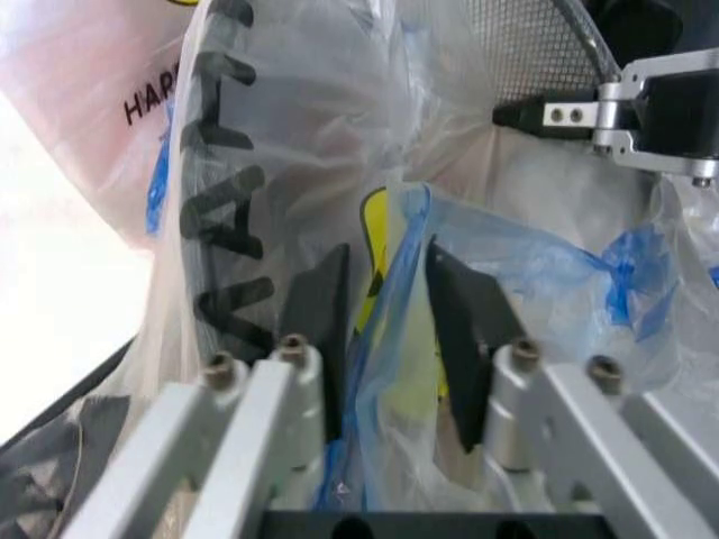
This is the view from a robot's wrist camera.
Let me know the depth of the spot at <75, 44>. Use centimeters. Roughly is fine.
23
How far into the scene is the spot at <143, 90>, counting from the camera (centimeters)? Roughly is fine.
28
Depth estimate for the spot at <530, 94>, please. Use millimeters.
225
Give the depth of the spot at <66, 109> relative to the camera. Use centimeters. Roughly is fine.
24
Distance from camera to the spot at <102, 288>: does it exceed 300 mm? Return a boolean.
true
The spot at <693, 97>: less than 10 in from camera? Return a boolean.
true
